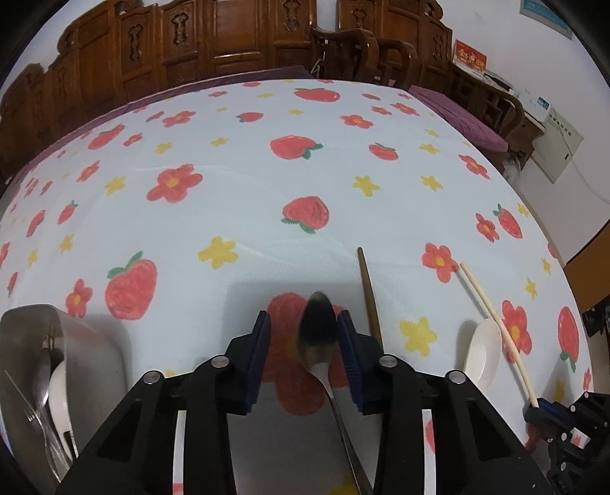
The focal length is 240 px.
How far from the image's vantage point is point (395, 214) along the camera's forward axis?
0.18 meters

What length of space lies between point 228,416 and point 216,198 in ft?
0.52

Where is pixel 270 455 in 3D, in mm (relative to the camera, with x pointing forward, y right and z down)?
(90, -18, 103)

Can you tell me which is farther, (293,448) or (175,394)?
(293,448)

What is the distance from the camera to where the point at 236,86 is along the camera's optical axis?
34.0cm

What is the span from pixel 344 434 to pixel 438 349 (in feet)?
0.26

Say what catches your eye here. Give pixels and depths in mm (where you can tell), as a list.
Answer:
- metal tray (88, 343)
- metal spoon (318, 335): 112 mm
- fork (46, 441)
- white soup spoon (482, 352): 120 mm
- dark brown chopstick (369, 293): 143 mm
- tablecloth (267, 183): 190 mm

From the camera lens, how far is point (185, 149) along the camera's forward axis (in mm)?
217

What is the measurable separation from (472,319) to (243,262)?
169mm

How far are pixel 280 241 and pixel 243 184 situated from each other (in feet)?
0.23

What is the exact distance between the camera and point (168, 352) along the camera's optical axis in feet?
0.37

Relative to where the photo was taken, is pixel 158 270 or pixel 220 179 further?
pixel 220 179

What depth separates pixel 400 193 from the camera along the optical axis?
0.647 ft

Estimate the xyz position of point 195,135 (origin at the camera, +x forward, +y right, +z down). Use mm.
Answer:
(233, -132, -150)

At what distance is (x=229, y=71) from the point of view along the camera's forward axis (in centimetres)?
72.1

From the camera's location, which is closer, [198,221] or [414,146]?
[198,221]

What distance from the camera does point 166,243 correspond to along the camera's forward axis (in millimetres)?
152

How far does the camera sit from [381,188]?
7.81 inches
